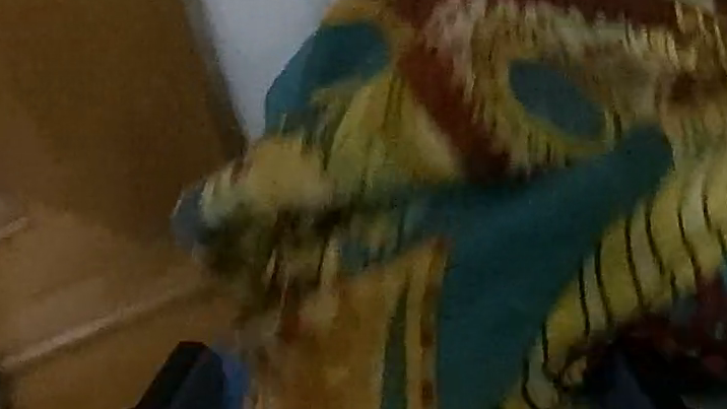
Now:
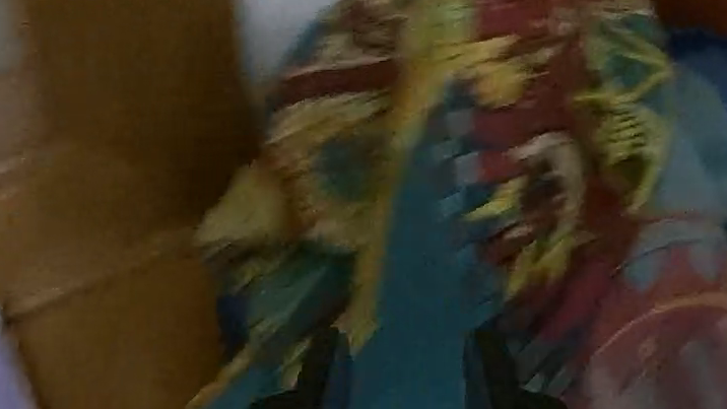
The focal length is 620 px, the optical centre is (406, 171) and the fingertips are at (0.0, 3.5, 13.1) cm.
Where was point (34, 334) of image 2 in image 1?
[18, 395]
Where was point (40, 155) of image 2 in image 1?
out of view
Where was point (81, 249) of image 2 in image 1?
[59, 305]
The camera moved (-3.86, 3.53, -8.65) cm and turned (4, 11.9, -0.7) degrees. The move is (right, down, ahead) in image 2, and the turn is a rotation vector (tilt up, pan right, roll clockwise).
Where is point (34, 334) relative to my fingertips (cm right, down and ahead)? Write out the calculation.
Same point in image 1: (18, 395)
Lens distortion: too large to triangulate
Estimated depth ≈ 27.6 cm
Right of the camera ≈ -19.7 cm
Down from the camera ≈ 8.6 cm
Offset = (right, down, depth) - fingertips = (-19.7, 8.6, 27.6) - (0.0, 3.5, 13.1) = (-19.7, 5.1, 14.5) cm
Would the fingertips close on that exact spot? no
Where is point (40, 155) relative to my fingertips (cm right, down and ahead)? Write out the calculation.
Same point in image 1: out of view, so can't triangulate
Estimated depth ≈ 26.9 cm
Right of the camera ≈ -18.2 cm
Down from the camera ≈ -0.8 cm
Offset = (right, down, depth) - fingertips = (-18.2, -0.8, 26.9) - (0.0, 3.5, 13.1) = (-18.2, -4.3, 13.8) cm
Would the fingertips close on that exact spot? no
